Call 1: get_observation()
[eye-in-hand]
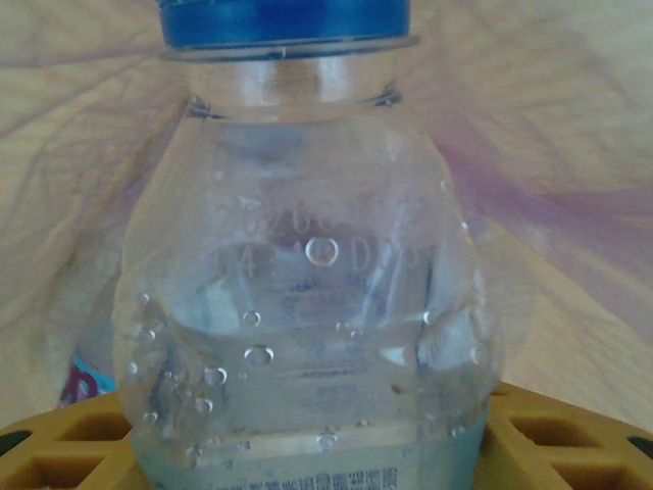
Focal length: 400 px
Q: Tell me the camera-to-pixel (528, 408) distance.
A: 0.072 m
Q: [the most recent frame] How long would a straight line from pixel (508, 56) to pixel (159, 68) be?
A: 0.144 m
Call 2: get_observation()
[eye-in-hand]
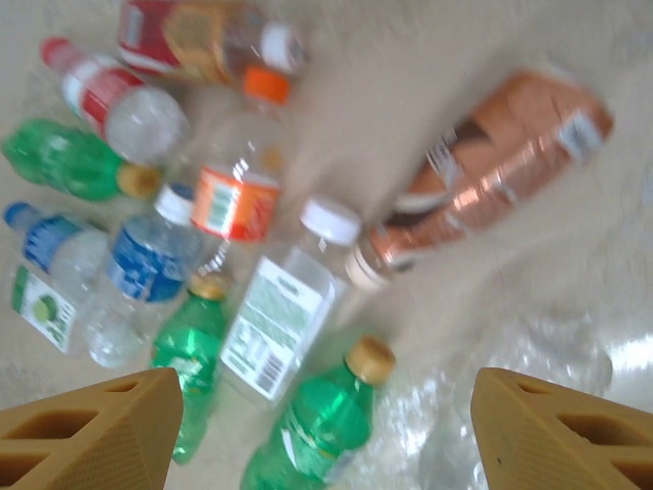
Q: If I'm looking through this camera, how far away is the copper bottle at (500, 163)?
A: 0.197 m
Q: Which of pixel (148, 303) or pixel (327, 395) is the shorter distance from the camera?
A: pixel (327, 395)
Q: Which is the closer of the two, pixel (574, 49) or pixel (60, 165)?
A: pixel (574, 49)
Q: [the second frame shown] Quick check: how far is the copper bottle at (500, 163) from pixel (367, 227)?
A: 0.111 m
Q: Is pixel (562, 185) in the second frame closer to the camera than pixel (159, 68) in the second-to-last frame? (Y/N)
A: N
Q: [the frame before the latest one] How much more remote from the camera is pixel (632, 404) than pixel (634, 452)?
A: 0.167 m
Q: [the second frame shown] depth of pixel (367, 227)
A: 0.289 m
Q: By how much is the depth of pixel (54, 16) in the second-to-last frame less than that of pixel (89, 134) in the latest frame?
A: 0.195 m
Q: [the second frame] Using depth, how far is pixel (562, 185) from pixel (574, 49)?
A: 0.077 m
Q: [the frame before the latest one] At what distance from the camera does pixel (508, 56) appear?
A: 0.169 m
